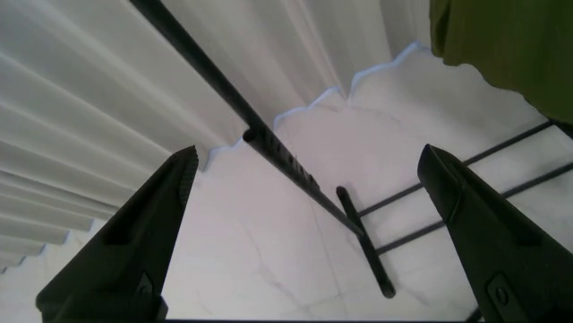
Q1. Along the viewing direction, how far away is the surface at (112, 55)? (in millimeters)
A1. 934 mm

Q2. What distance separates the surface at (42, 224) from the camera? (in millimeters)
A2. 1530 mm

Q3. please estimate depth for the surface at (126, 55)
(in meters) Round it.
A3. 0.95 m

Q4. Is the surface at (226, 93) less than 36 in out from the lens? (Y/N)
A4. Y

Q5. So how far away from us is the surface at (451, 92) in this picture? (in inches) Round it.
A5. 44 in

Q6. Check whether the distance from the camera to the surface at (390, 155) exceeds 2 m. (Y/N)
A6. N

